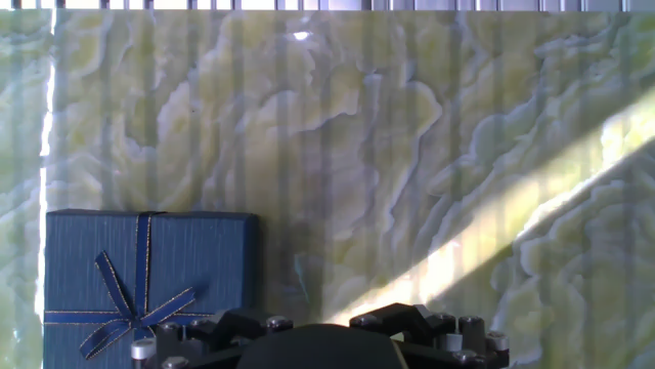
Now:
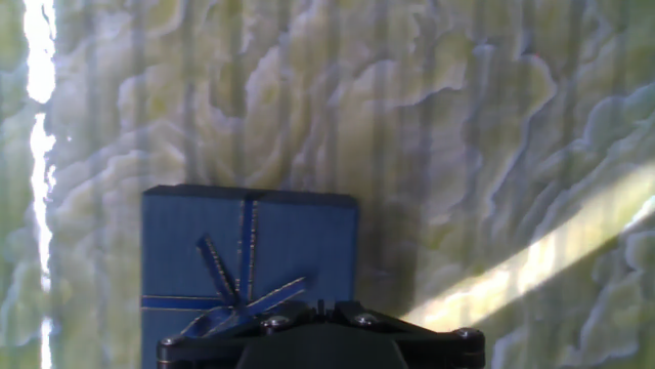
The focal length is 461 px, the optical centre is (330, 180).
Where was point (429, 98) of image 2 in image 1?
[327, 123]
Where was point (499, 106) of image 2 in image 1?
[391, 128]
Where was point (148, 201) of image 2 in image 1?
[51, 221]
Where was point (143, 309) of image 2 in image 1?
[46, 324]
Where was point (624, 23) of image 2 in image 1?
[497, 50]
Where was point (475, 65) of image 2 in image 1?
[366, 92]
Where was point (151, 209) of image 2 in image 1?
[54, 229]
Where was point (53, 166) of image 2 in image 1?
out of view
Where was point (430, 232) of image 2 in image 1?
[334, 247]
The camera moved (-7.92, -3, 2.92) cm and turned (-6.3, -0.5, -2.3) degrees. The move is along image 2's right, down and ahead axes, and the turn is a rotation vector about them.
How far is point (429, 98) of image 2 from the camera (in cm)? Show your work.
Same point in image 1: (327, 123)
Lens distortion: small
Corrected for the turn = (327, 123) rotated by (6.3, 0.5, 2.3) degrees = (334, 71)
Shift in x = 334 - 429 = -95 px
Pixels from centre = 334 - 330 = 4 px
Depth = (focal length * move right - pixels from centre * move ahead) / shift = (461 * (-7.92) - 4 * 2.92) / (-95) = (-3651.12 - 11.68) / (-95) = -3662.8 / (-95) = 38.6 cm
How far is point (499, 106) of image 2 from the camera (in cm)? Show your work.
Same point in image 1: (391, 128)
Lens distortion: small
Corrected for the turn = (391, 128) rotated by (6.3, 0.5, 2.3) degrees = (399, 78)
Shift in x = 399 - 499 = -100 px
Pixels from centre = 399 - 330 = 69 px
Depth = (focal length * move right - pixels from centre * move ahead) / shift = (461 * (-7.92) - 69 * 2.92) / (-100) = (-3651.12 - 201.48) / (-100) = -3852.6 / (-100) = 38.5 cm
